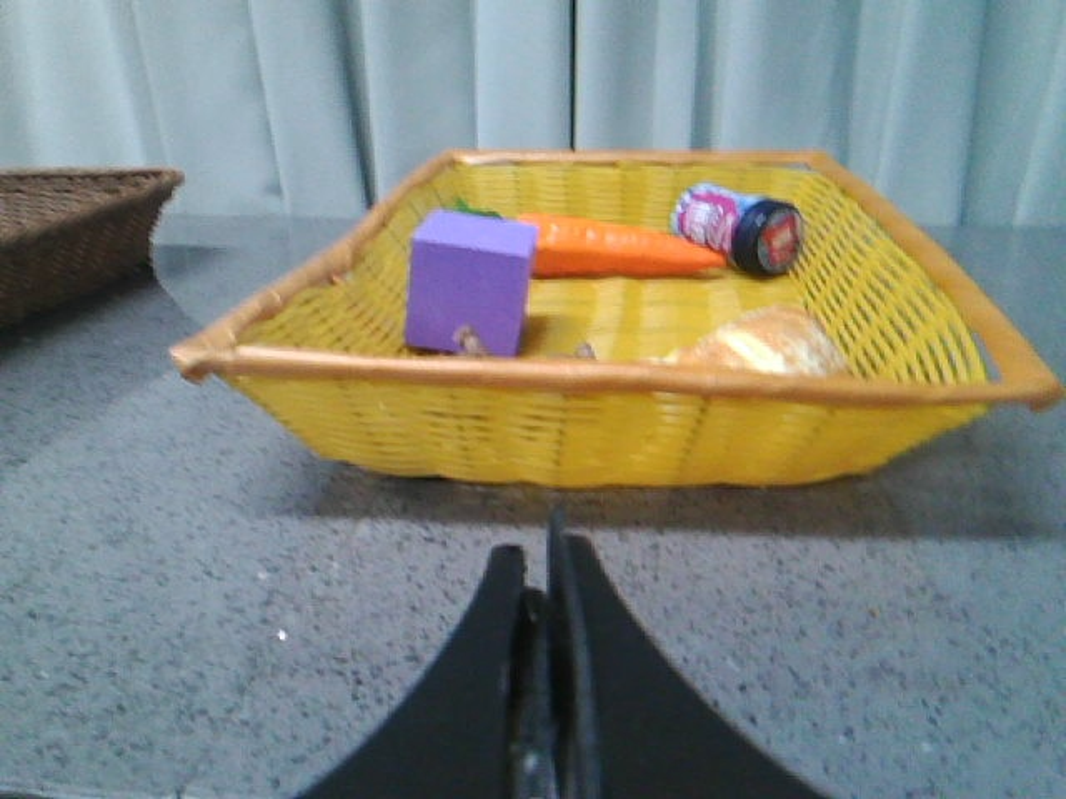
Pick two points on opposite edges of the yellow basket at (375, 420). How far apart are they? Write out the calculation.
Actual span ≈ 29.1 cm
Opposite edges: (219, 319), (1006, 319)
Span in the image = 1006 − 219 = 787 px
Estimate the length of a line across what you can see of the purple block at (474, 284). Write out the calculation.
Actual span ≈ 5.9 cm
Opposite edges: (410, 275), (527, 293)
Span in the image = √((527 − 410)² + (293 − 275)²) = 118 px
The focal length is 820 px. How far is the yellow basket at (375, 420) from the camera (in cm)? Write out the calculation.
Depth = focal length × actual span / span in the image = 820 × 29.1 / 787 = 30.3 cm
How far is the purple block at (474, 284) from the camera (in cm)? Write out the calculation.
Depth = focal length × actual span / span in the image = 820 × 5.9 / 118 = 41.0 cm
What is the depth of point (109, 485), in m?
0.336
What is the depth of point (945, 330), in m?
0.317
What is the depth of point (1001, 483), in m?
0.315
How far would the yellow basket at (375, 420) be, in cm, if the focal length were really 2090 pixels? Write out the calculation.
Depth = focal length × actual span / span in the image = 2090 × 29.1 / 787 = 77.3 cm
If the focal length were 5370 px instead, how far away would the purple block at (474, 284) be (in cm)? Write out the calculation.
Depth = focal length × actual span / span in the image = 5370 × 5.9 / 118 = 268.5 cm
